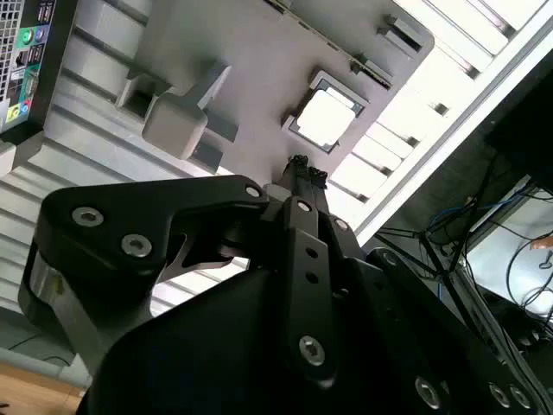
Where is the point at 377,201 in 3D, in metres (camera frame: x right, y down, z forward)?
(0.115, -0.006, 0.387)

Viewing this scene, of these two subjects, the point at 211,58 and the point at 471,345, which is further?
the point at 211,58

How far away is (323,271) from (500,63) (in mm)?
325

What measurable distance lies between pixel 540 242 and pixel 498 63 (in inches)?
50.45

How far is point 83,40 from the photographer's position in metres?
0.30

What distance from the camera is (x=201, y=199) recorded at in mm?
97

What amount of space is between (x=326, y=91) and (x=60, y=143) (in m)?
0.28

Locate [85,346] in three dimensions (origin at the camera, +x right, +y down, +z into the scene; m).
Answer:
(-0.037, 0.027, 0.066)

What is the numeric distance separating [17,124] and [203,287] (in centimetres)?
27.8

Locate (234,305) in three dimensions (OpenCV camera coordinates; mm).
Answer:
(-9, 22, 74)

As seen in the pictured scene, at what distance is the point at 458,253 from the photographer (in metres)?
1.11

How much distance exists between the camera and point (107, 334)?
0.208 ft

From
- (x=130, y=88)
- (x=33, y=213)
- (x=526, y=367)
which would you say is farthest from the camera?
(x=526, y=367)

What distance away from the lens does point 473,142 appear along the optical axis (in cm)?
121.7

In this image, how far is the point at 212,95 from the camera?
0.30m

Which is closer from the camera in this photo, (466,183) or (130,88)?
(130,88)

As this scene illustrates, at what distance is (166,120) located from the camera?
0.19 m

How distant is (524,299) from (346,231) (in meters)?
1.75

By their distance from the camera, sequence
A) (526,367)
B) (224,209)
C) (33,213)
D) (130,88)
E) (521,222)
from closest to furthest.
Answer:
(224,209)
(130,88)
(33,213)
(526,367)
(521,222)

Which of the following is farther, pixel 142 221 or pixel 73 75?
pixel 73 75

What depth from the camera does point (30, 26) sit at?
0.837ft

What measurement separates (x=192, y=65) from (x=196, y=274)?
0.856 feet

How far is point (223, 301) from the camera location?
0.07 meters
